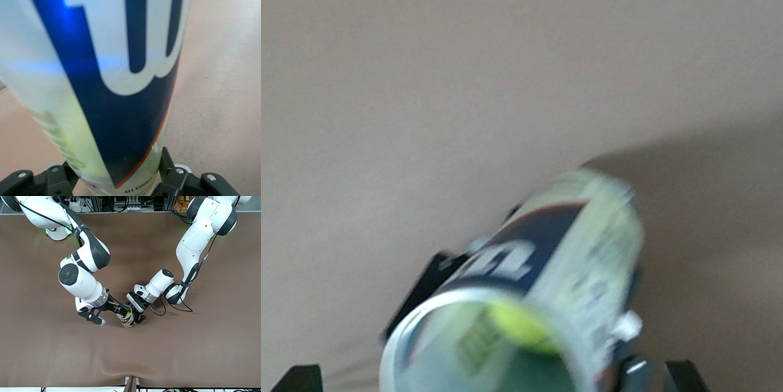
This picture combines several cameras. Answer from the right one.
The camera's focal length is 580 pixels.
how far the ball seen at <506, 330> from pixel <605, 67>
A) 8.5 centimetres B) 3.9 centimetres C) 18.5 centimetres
C)

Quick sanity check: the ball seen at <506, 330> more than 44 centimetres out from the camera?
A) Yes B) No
B)

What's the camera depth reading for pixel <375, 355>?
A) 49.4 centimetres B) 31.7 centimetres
A)

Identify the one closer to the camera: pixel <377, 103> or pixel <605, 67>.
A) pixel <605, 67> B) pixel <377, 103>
A)

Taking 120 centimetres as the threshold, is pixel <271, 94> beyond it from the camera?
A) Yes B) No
B)

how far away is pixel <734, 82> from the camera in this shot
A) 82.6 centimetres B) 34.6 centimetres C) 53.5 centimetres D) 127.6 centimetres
B)

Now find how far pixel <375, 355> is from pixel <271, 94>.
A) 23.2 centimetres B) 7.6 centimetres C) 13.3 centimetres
A)

